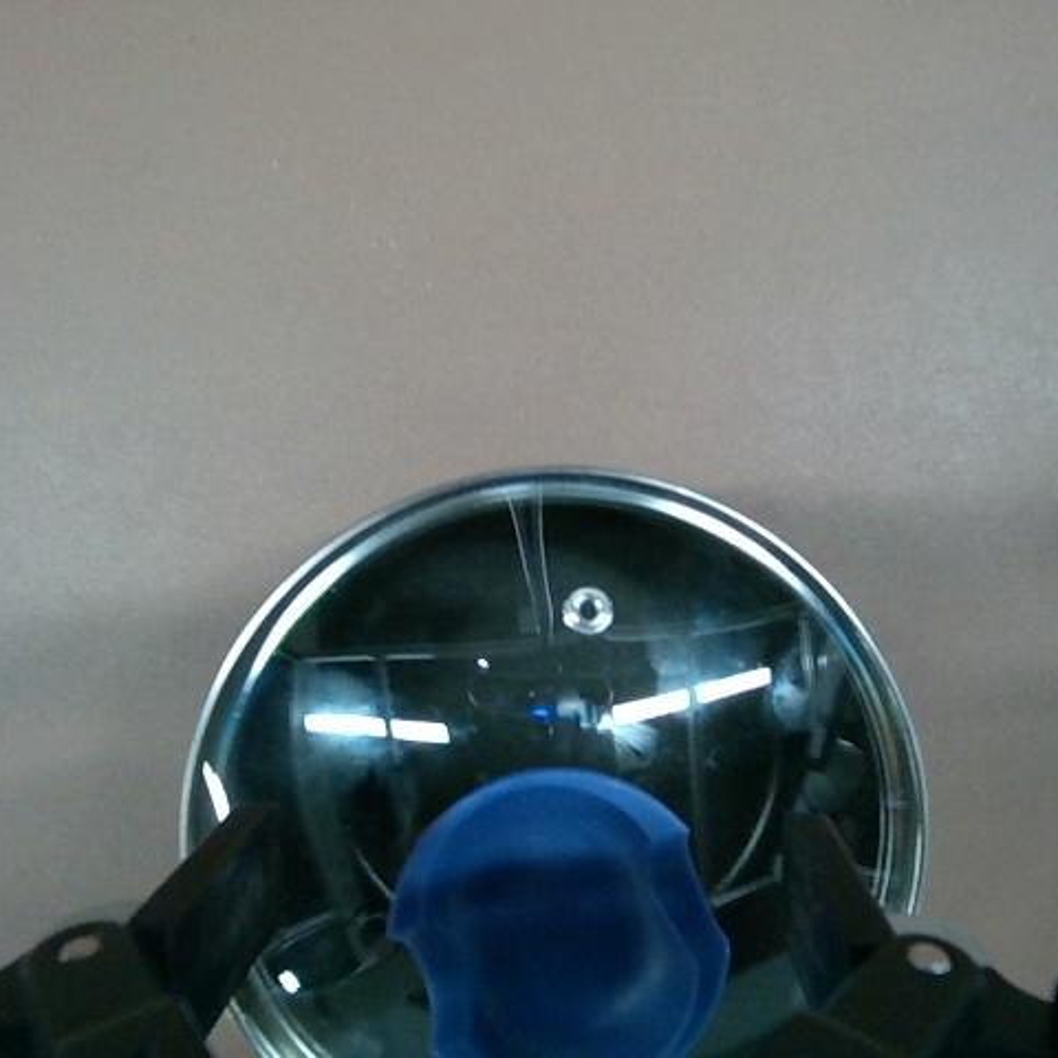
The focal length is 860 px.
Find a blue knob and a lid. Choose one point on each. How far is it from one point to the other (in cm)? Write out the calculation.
Blue knob: at (552, 913), depth ~ 14.8 cm
Lid: at (602, 622), depth ~ 19.9 cm
Gap in the image plane ~ 4.7 cm
Depth gap = 19.9 - 14.8 = 5.1 cm
Distance = sqrt(gap in the image plane**2 + depth gap**2) = sqrt(4.7**2 + 5.1**2) = 6.9 cm
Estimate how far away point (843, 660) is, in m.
0.19
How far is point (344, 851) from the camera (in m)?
0.20
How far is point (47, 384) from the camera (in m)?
0.27
